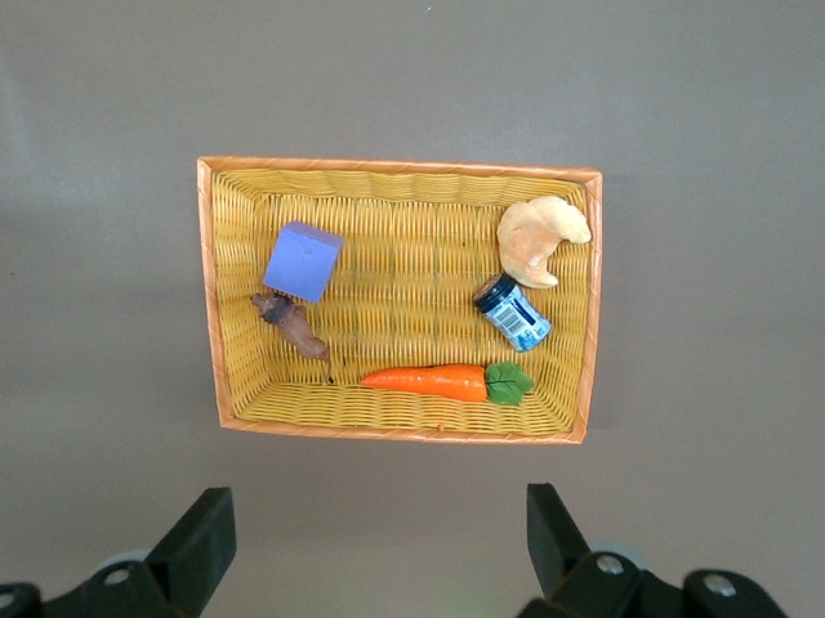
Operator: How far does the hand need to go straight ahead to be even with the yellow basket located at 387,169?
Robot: 33.4 centimeters
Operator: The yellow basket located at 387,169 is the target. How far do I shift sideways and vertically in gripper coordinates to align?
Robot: left: 1.3 centimeters, up: 15.8 centimeters
